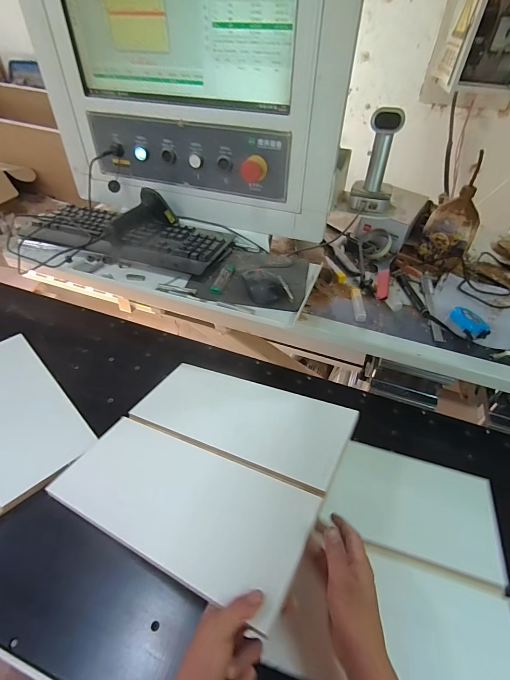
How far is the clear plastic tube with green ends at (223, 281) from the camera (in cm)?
64.7
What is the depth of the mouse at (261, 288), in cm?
62.3
